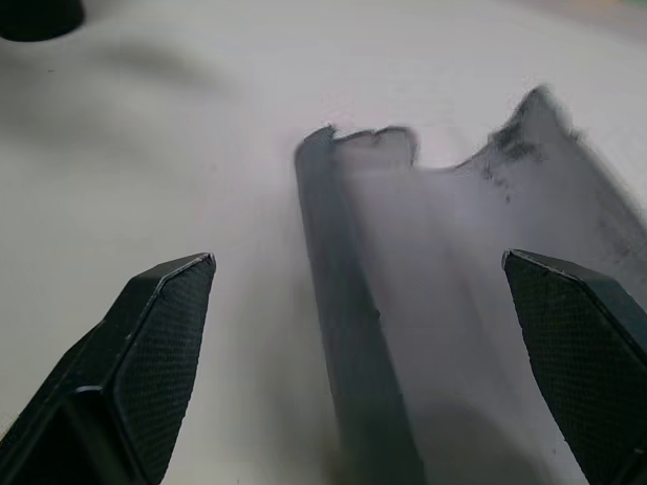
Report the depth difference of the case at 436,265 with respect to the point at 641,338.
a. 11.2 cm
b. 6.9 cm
a
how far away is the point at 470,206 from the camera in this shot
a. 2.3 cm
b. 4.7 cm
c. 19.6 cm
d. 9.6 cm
c
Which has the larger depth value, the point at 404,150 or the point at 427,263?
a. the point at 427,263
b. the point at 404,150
b
